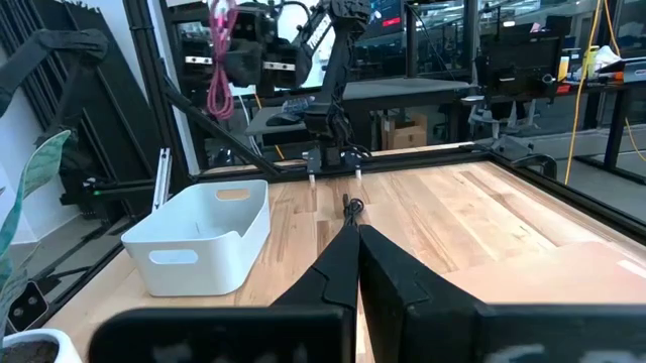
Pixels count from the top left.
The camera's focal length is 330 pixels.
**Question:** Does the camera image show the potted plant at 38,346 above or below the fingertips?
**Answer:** In the camera image, the potted plant at 38,346 is below the fingertips.

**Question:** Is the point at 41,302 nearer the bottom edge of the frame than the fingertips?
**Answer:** Yes.

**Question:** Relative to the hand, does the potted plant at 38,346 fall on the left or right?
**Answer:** Hmm, left.

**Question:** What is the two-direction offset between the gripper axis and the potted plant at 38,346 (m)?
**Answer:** It's 0.251 m to the left and 0.166 m down.

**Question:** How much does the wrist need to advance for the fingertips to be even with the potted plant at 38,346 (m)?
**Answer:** About 0.105 m along the axis.

